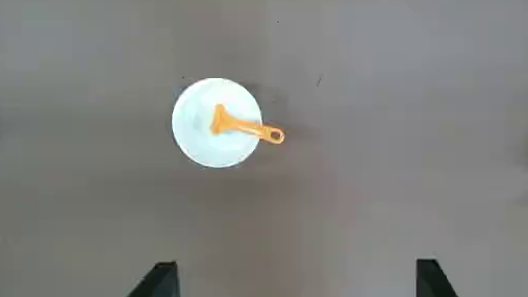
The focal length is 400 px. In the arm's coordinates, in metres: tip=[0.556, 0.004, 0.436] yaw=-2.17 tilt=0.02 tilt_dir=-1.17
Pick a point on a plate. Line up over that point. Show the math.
Plate: pixel (194, 127)
Where the gripper would land: (315, 129)
Error right in the picture ~ -0.170 m
Error up in the picture ~ 0.005 m
Picture right, in the arm's axes = (cos(yaw), sin(yaw)) = (cos(-2.17), sin(-2.17)) = (-0.564, -0.826)
Picture up, in the arm's axes = (-sin(yaw), cos(yaw)) = (0.826, -0.564)
Move = error right * picture right + error up * picture up = -0.170 * (-0.564, -0.826) + 0.005 * (0.826, -0.564) = (0.100, 0.138) m
Target = tip + move = (0.556, 0.004) + (0.100, 0.138) = (0.656, 0.142) m
Distance to move = sqrt(0.100**2 + 0.138**2) = 0.170 m
Lined up already (within 0.02 m)? 0.170 >= 0.02, so no
